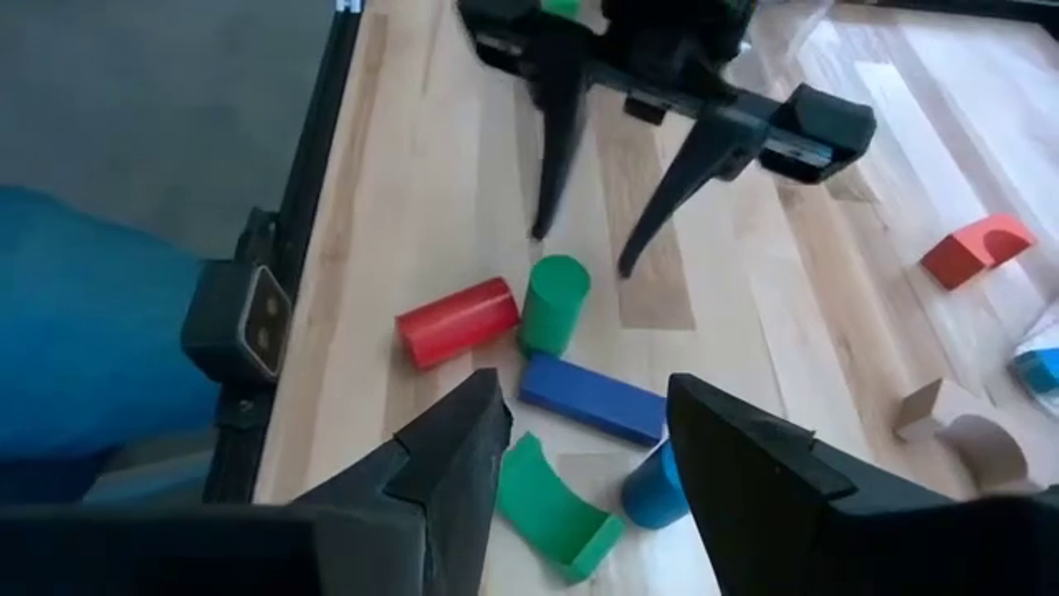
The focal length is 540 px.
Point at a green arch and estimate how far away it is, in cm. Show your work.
Location: (555, 514)
Edges: (524, 539), (570, 489)
Span in pixels = sqrt((570 - 524)^2 + (539 - 489)^2) = 68 px
Physical span ≈ 3.1 cm
Distance from the camera = focal length * physical span / span in pixels = 540 * 3.1 / 68 = 24.6 cm
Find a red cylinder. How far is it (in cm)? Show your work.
Location: (455, 320)
Edges: (405, 347), (513, 298)
Span in pixels = sqrt((513 - 405)^2 + (347 - 298)^2) = 119 px
Physical span ≈ 6.1 cm
Distance from the camera = focal length * physical span / span in pixels = 540 * 6.1 / 119 = 27.7 cm
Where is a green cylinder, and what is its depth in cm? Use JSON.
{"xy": [555, 303], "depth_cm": 25.0}
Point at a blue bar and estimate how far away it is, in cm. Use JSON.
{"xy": [593, 398], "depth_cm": 27.5}
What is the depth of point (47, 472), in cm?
53.3
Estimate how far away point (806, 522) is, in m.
0.062
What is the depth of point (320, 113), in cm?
37.6
